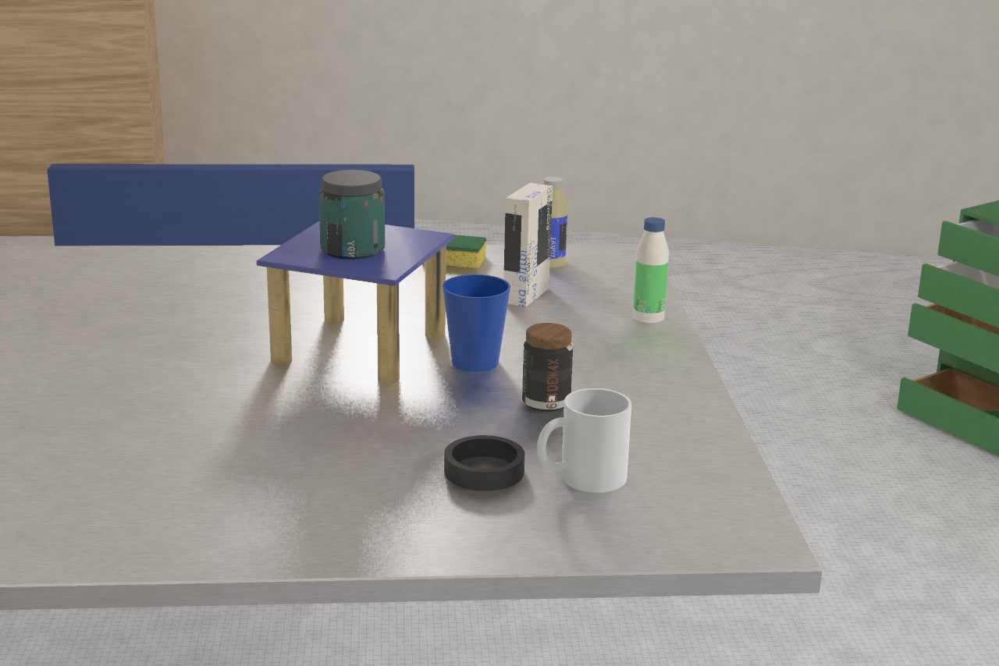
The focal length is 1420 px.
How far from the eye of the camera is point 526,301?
2.143 m

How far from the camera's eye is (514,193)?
2115 millimetres

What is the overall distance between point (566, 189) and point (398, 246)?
8.289 feet

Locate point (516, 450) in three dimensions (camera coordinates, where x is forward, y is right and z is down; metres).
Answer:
(1.655, 0.020, 0.137)

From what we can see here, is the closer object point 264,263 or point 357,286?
point 264,263

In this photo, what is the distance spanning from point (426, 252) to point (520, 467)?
16.01 inches

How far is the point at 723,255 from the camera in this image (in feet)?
14.010

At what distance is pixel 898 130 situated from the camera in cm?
417.5

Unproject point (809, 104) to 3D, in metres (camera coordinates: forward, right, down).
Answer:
(4.192, 0.914, -0.673)

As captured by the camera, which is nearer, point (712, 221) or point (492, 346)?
point (492, 346)

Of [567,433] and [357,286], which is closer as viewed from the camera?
[567,433]

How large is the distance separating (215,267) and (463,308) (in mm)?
580

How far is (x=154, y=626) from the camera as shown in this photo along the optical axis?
241.8 centimetres

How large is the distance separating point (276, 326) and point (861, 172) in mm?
2751

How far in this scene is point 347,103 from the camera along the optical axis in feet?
14.557

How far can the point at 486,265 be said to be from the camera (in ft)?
7.598

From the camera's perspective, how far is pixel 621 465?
1.616 m
